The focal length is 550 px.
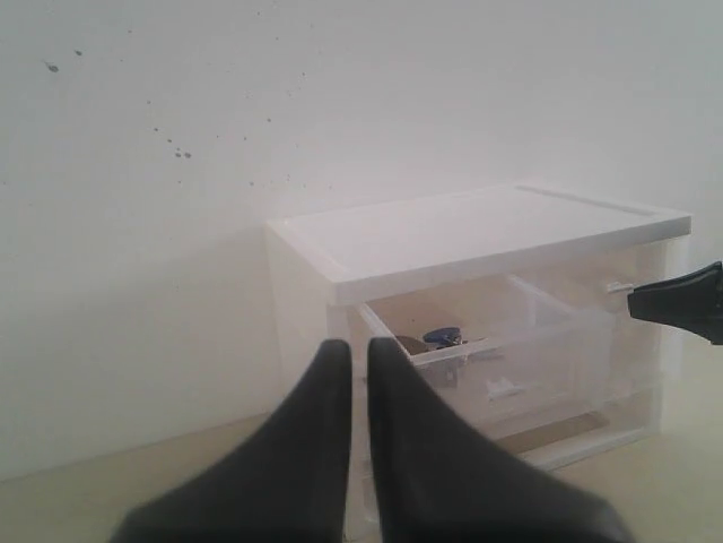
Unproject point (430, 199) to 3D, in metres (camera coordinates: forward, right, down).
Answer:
(0.621, 0.080, -0.052)

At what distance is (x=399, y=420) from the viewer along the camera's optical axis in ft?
0.256

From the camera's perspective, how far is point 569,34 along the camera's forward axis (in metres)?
0.630

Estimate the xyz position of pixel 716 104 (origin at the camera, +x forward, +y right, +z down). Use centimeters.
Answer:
(73.5, 46.8, -18.5)

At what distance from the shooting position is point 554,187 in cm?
64.9

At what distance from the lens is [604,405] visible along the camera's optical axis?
0.595 meters

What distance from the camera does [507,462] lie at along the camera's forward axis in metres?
0.063

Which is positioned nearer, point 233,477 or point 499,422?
point 233,477

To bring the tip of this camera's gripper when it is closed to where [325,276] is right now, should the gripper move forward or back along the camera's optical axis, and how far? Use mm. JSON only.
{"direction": "forward", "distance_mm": 283}

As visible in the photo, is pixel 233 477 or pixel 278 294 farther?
pixel 278 294

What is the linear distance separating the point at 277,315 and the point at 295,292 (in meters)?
0.093

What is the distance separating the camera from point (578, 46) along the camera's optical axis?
63.8 cm

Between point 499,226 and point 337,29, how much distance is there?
0.246 m

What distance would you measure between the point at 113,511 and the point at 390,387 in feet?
1.639

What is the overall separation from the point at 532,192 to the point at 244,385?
1.248 ft

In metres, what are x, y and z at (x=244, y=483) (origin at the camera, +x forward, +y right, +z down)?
(0.062, -0.013, 0.026)

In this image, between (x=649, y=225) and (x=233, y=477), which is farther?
(x=649, y=225)

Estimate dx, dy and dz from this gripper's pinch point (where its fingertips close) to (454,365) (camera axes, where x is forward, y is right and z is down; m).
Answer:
(0.361, 0.081, 0.071)

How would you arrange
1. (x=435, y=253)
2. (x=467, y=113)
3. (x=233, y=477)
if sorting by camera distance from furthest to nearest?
(x=467, y=113) > (x=435, y=253) > (x=233, y=477)

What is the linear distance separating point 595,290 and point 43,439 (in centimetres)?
53.7

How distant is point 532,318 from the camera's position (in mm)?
488

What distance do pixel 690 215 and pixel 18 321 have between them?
24.05 inches

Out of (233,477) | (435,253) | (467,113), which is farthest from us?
(467,113)

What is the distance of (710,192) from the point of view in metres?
0.774

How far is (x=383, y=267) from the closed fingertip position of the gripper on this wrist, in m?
0.295

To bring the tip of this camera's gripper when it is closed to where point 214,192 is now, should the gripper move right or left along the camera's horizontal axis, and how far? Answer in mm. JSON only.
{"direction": "left", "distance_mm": 143}

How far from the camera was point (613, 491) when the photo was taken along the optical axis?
0.505m
